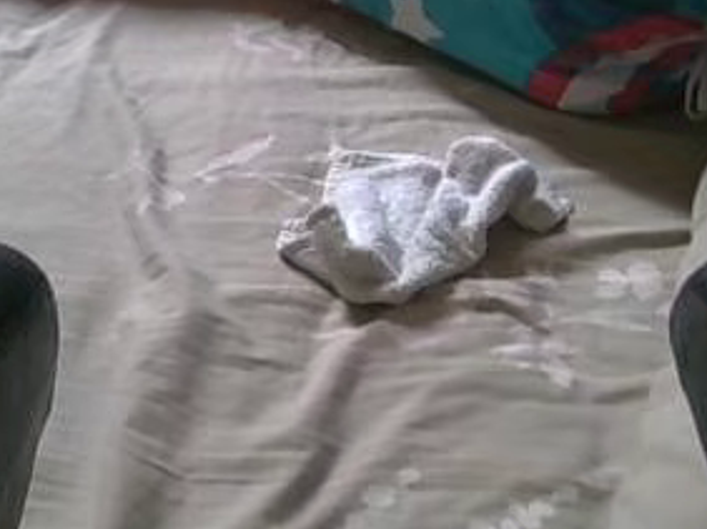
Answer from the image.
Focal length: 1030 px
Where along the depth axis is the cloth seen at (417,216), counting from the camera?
27.3 inches
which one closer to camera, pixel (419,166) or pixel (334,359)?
pixel (334,359)
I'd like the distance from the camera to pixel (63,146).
31.8 inches
